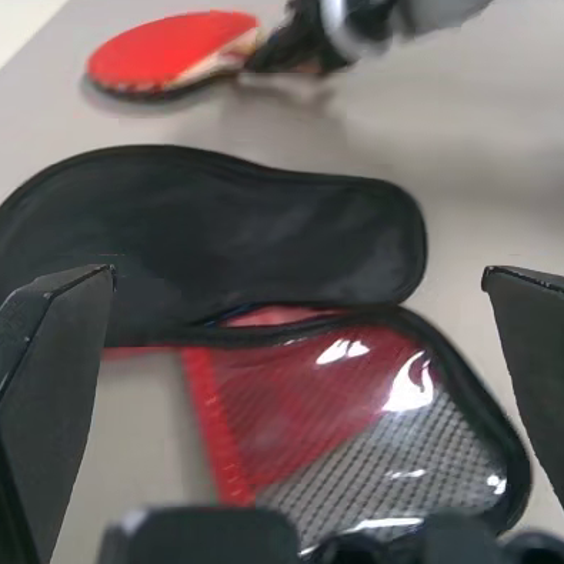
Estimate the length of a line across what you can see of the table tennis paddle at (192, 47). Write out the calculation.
True size ≈ 17.5 cm
Endpoints: (93, 81), (258, 26)
Apparent size = sqrt((258 - 93)^2 + (81 - 26)^2) = 174 px
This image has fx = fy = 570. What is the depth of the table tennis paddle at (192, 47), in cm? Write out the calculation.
Depth = focal length * true size / apparent size = 570 * 17.5 / 174 = 57.3 cm
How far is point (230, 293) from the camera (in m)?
0.316
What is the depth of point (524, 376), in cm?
9.2
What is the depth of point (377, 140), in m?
0.414
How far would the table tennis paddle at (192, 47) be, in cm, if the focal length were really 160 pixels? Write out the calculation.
Depth = focal length * true size / apparent size = 160 * 17.5 / 174 = 16.1 cm
